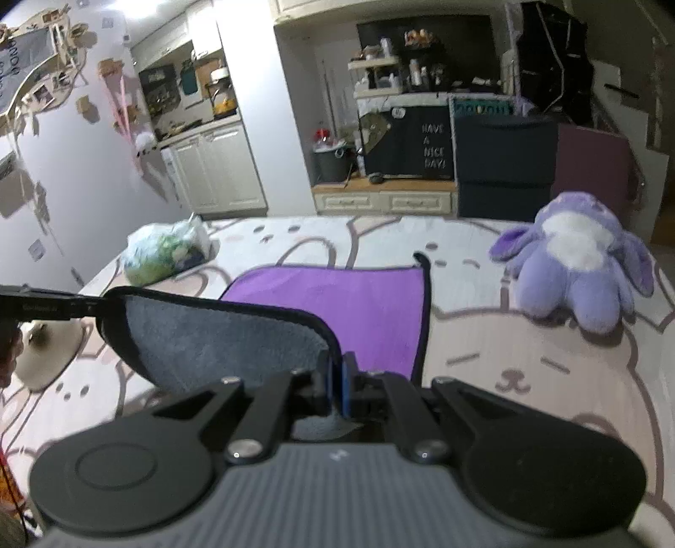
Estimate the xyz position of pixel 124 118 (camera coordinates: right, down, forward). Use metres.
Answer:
(-0.811, -0.637, 0.860)

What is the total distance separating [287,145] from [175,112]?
1.73 m

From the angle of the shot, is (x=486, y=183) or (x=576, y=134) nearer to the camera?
(x=486, y=183)

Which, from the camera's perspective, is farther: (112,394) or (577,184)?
(577,184)

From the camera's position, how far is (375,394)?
0.09 m

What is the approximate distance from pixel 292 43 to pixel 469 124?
161.1cm

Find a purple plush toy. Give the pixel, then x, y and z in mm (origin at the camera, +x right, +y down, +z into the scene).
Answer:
[578, 261], at (264, -27, 270)

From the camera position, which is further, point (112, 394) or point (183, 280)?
point (183, 280)

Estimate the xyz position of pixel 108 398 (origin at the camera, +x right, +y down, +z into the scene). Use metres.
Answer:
(-0.312, 0.152, 0.322)

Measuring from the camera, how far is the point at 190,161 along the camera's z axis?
2.43 meters

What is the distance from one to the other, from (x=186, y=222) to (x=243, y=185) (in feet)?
6.93

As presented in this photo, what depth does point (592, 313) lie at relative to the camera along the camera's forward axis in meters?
0.24

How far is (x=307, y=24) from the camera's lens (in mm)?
1578

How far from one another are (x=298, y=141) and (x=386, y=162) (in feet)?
2.04

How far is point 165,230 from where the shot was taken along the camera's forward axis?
1.747 ft

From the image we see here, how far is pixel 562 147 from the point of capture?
3.987 feet

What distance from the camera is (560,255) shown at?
286 mm

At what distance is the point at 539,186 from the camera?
924 mm
